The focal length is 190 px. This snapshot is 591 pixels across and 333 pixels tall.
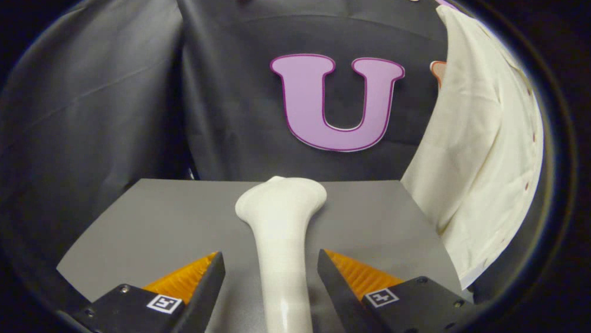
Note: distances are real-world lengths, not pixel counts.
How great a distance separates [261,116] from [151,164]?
0.327 meters

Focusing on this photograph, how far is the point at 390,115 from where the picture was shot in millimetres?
456

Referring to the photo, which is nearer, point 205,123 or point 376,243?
point 376,243

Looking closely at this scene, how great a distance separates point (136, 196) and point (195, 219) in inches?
6.30

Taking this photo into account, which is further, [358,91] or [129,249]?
[358,91]

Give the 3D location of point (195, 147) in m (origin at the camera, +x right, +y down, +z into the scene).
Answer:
(-0.283, -0.066, 0.501)

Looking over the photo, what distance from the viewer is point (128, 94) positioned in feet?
0.992

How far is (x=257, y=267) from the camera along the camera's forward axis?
0.568ft

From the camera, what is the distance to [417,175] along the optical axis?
0.886 feet

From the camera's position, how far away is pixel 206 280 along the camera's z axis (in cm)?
9.1

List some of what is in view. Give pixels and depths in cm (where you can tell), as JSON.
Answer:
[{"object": "white garment steamer", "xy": [280, 251]}, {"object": "grey tabletop", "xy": [155, 233], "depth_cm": 19.4}]

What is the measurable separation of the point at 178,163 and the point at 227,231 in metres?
0.370

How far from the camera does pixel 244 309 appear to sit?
12.3cm

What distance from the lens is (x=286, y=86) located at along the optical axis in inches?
17.70

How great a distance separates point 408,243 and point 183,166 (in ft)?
1.870

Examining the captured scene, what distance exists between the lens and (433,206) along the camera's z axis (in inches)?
8.76

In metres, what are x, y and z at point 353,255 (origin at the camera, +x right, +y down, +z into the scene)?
(0.067, 0.110, 0.186)

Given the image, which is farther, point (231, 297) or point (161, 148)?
point (161, 148)
